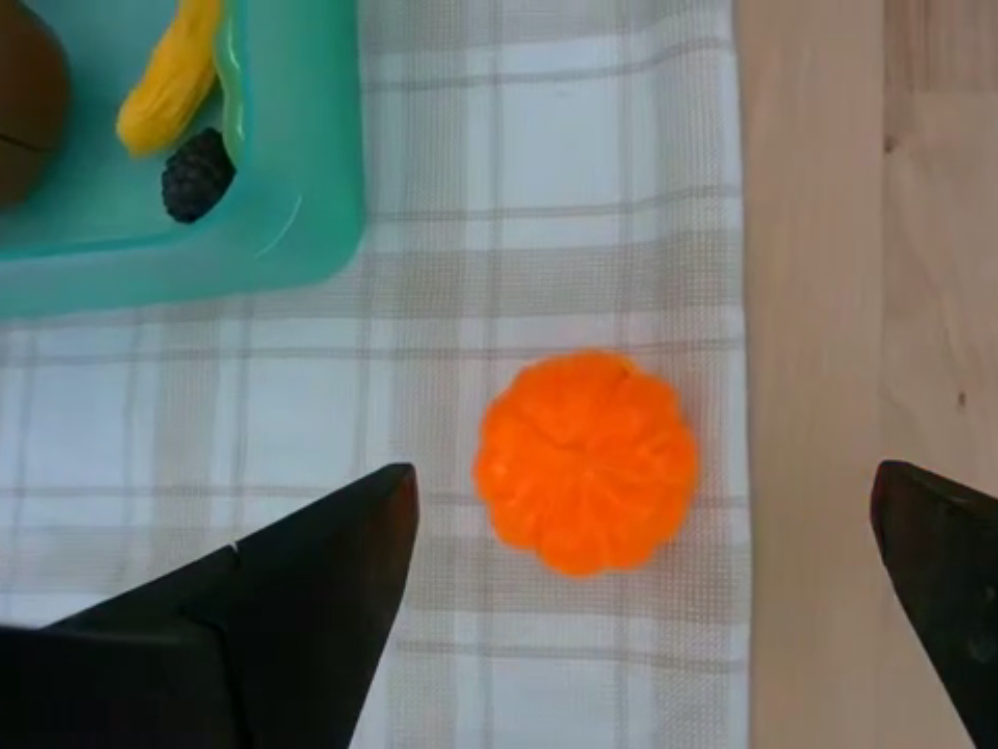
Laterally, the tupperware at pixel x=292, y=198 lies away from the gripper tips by 7 centimeters to the left.
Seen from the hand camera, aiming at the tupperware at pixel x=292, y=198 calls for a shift up.
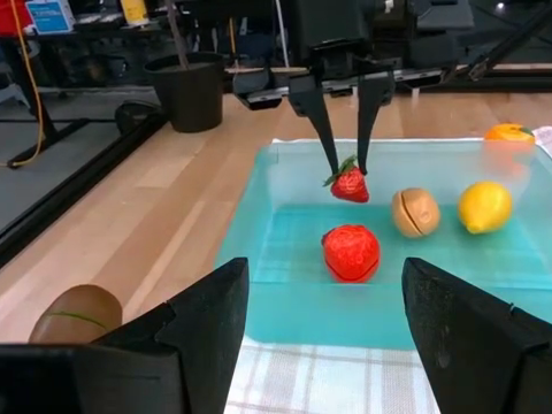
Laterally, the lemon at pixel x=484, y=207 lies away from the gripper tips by 15 centimeters to the right.
